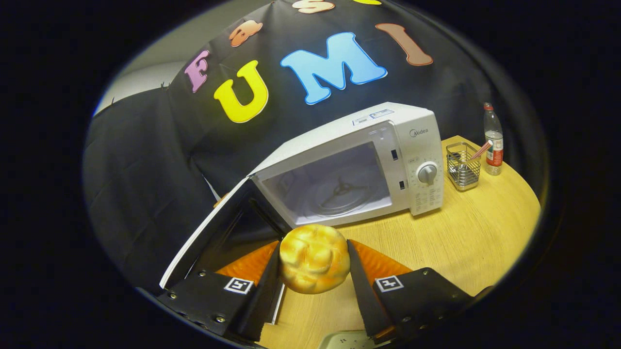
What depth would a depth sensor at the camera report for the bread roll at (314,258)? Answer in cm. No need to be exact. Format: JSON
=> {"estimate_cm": 11}
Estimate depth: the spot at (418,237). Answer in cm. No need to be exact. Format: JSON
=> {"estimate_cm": 24}
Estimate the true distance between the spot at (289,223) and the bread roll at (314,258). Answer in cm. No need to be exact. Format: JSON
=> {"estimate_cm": 31}
